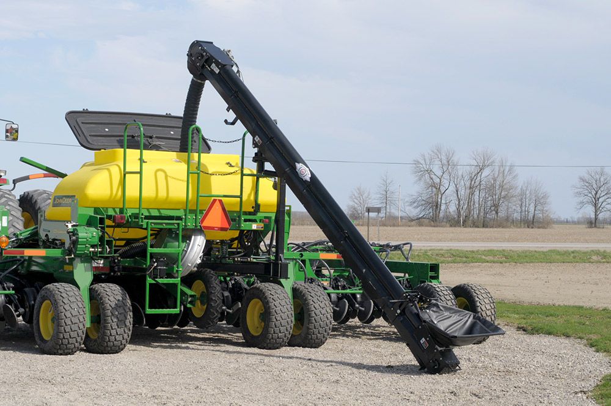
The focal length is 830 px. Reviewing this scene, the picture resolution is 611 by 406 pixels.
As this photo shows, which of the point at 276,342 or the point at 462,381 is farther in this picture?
the point at 276,342

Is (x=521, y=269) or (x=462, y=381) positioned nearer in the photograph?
(x=462, y=381)

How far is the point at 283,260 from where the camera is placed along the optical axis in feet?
37.5

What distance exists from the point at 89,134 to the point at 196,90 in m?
1.96

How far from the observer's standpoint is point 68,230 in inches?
418

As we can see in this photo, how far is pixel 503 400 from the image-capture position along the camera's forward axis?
25.9 ft

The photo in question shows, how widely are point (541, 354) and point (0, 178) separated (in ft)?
29.1

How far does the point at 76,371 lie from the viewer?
895 centimetres

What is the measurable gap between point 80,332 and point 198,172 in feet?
8.43

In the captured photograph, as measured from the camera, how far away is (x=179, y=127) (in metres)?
13.6

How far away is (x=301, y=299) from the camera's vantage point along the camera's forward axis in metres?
11.1

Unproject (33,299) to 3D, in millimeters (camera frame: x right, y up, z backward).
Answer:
(-3697, -1307, -11305)

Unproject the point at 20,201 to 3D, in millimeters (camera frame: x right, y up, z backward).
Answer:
(-4945, 26, -14438)

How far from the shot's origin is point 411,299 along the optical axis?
30.4ft

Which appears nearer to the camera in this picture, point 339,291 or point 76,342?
point 76,342

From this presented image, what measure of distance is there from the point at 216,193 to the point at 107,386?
4.09 m

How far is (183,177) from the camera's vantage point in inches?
454

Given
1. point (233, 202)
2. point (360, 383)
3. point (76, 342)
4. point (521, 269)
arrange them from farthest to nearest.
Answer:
point (521, 269) → point (233, 202) → point (76, 342) → point (360, 383)

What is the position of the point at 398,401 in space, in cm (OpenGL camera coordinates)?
(86, -184, -772)

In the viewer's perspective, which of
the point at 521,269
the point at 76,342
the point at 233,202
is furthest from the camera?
the point at 521,269

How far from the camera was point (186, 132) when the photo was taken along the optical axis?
12.4m

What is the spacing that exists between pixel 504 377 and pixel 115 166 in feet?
18.8

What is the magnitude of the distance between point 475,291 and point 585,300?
310 inches
